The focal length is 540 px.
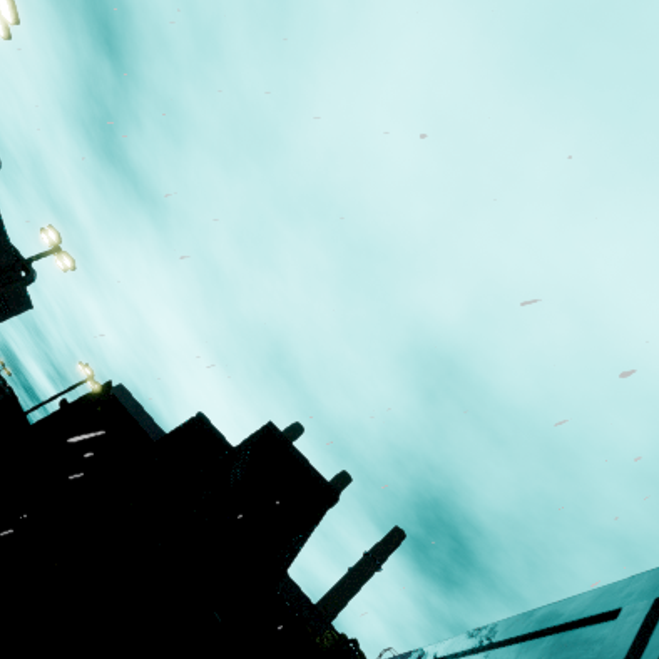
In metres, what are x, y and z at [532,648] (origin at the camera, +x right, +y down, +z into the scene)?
(5.17, 8.15, 12.80)

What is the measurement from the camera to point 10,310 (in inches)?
2337

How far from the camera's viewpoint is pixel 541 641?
12731 millimetres

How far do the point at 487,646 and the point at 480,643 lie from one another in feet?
1.59

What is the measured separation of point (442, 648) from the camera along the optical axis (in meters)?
18.4

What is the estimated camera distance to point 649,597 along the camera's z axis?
984cm

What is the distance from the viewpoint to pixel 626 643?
920cm

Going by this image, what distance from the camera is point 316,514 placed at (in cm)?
1201

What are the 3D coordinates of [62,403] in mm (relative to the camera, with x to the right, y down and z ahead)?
(-5034, 1474, 10142)

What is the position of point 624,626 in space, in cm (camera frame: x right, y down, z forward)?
(570, 577, 972)

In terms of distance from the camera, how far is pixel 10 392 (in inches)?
490

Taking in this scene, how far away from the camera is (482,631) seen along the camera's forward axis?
53.4ft

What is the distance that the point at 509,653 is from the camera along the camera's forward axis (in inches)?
541
